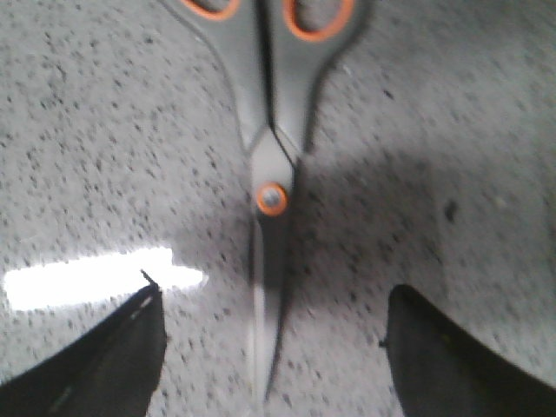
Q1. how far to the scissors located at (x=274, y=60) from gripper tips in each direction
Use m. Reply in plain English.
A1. It needs 0.002 metres to the left, 0.064 metres up and 0.058 metres forward.

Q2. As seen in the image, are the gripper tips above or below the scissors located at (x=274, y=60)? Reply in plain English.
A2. The gripper tips appear below the scissors located at (x=274, y=60) in the image.

